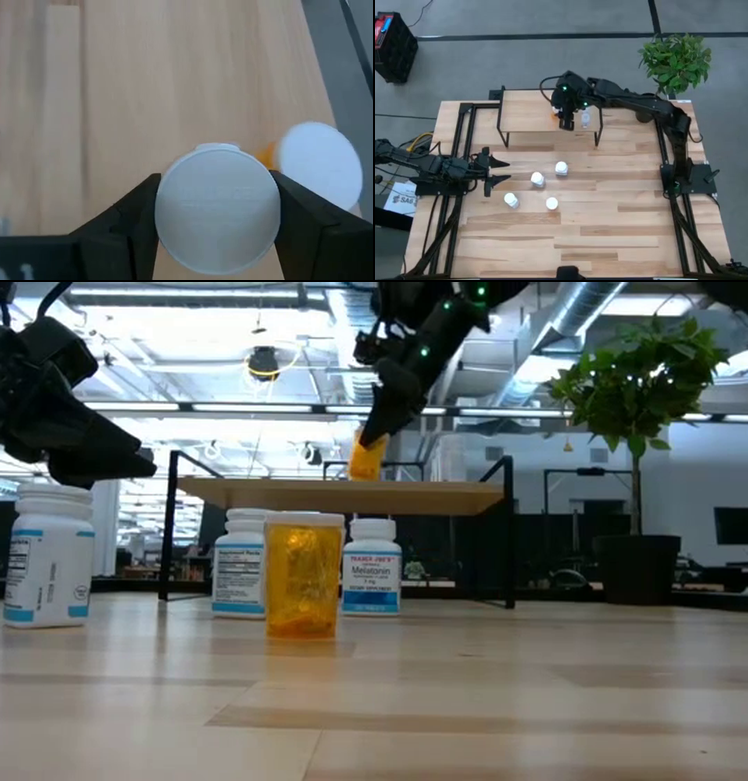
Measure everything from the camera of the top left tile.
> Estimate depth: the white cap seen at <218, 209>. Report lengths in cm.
8.7 cm
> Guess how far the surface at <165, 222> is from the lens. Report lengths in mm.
87 mm
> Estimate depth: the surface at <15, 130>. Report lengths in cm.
29.2 cm
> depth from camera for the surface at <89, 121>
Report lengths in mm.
167 mm
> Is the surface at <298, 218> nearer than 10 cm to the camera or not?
Yes
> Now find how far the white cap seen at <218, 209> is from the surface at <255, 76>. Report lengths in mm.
150 mm
